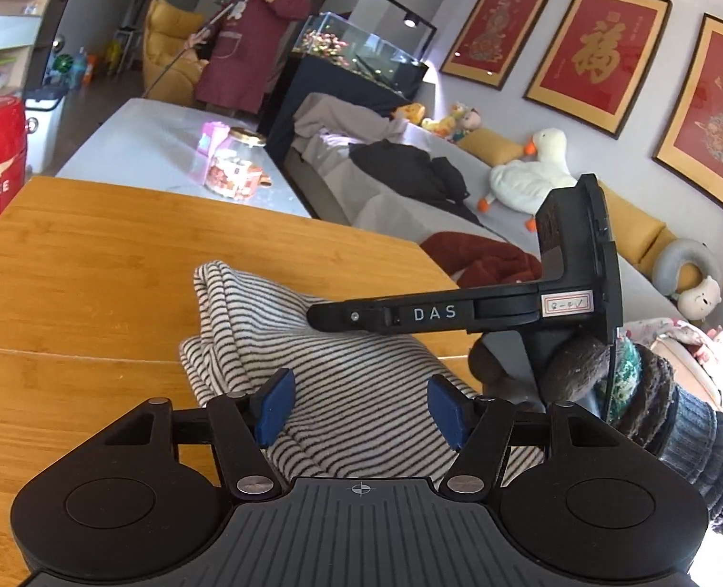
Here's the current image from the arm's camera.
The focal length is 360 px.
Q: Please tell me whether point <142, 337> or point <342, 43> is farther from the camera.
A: Point <342, 43>.
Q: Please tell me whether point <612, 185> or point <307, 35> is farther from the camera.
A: Point <307, 35>.
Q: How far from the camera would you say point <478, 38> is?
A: Roughly 205 cm.
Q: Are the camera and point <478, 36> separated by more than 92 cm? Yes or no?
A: Yes.
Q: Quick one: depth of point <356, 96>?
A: Roughly 233 cm.
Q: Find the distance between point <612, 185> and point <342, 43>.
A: Roughly 199 cm.
